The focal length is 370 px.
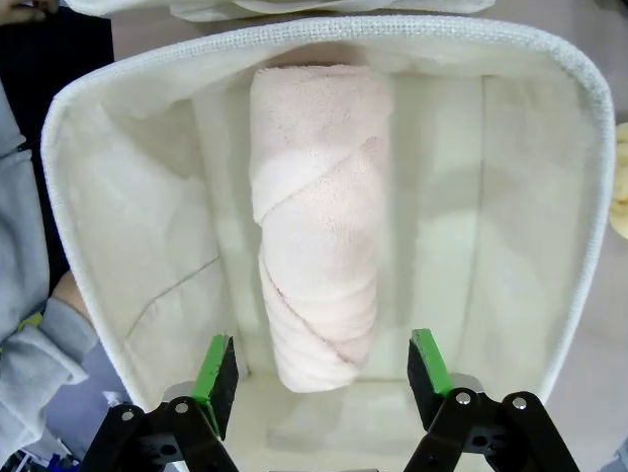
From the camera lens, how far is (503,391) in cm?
19.3

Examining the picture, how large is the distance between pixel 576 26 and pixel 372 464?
355mm

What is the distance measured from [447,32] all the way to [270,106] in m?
0.100

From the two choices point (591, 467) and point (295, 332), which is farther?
point (591, 467)

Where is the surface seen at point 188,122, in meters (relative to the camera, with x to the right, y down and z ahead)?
(-0.084, -0.076, 0.228)

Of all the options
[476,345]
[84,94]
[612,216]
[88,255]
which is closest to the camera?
[84,94]

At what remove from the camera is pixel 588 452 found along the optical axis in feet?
1.157

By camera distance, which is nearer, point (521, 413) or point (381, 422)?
point (521, 413)

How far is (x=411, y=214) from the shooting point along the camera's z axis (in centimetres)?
24.9

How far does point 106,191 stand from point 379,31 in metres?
0.141

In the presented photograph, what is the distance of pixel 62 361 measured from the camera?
1.009 feet

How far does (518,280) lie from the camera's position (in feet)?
0.614

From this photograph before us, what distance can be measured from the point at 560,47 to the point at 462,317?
0.236m

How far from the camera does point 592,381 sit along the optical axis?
298mm

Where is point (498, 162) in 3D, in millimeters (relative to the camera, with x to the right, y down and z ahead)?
(115, -47, 208)

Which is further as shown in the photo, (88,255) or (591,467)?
(591,467)

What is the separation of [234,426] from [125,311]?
0.529 feet

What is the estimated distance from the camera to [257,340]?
0.316 meters

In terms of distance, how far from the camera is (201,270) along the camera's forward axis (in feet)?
0.838

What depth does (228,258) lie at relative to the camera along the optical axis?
283 mm

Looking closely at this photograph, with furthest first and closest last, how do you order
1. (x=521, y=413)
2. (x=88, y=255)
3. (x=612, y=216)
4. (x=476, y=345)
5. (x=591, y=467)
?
1. (x=591, y=467)
2. (x=476, y=345)
3. (x=612, y=216)
4. (x=88, y=255)
5. (x=521, y=413)

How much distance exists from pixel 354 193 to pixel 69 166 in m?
0.134

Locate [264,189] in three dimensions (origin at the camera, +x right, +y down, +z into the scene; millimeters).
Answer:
(-26, -24, 188)
